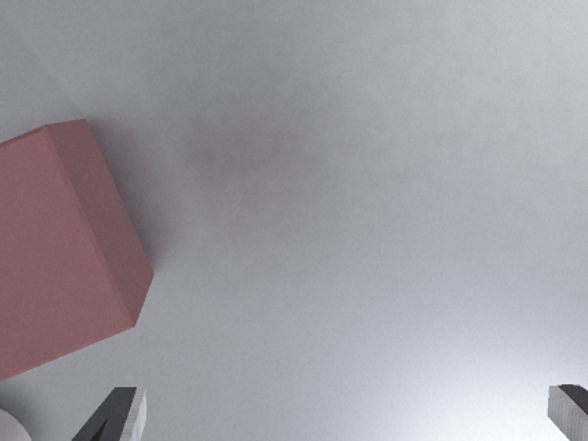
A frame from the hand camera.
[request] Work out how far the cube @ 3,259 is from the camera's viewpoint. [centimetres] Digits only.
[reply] 16.4
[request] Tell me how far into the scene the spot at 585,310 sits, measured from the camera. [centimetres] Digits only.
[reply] 23.9
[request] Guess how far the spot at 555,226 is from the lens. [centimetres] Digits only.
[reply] 23.3
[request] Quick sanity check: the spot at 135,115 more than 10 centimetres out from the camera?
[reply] Yes.
